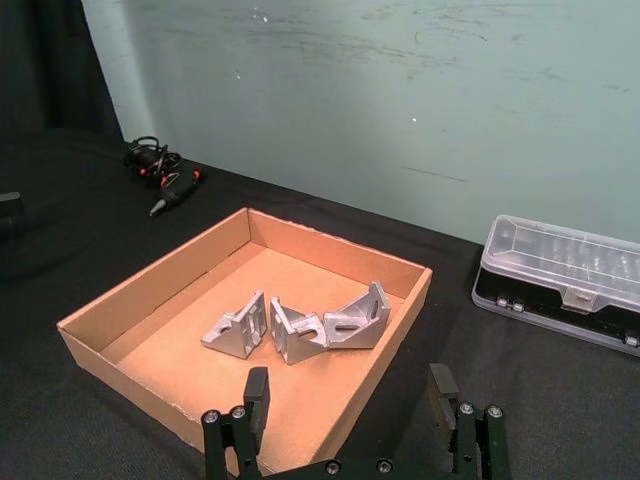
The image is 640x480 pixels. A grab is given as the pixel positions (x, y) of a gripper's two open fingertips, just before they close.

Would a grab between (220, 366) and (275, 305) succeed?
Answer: Yes

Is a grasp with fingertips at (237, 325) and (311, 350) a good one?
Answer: No

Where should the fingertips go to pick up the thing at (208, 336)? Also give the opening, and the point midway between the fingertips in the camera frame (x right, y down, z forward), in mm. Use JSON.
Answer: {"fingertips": [[206, 321], [274, 349]], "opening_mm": 62, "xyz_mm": [-60, 70, 295]}

